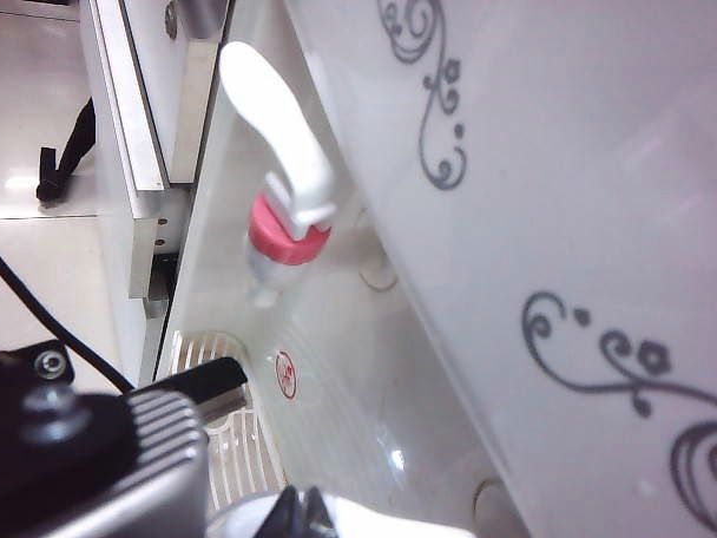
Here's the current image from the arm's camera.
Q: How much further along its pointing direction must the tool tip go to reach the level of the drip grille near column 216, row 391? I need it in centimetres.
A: 4.6cm.
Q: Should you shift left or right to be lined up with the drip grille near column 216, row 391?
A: Left.
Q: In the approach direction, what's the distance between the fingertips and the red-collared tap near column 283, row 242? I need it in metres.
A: 0.059m.
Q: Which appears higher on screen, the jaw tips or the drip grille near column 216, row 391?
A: The drip grille near column 216, row 391.
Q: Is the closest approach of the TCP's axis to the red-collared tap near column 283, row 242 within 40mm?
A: Yes.
